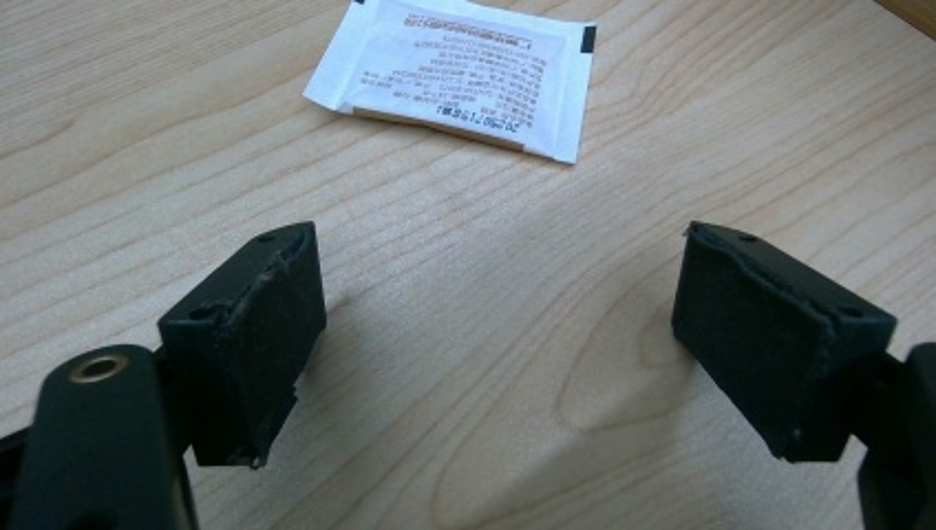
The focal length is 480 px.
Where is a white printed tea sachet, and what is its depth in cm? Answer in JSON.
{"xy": [453, 71], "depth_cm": 12.7}
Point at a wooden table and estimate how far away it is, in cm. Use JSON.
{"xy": [166, 133], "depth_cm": 11.8}
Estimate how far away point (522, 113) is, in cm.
12.1
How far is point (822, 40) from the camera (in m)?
0.136
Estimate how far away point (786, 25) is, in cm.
13.8
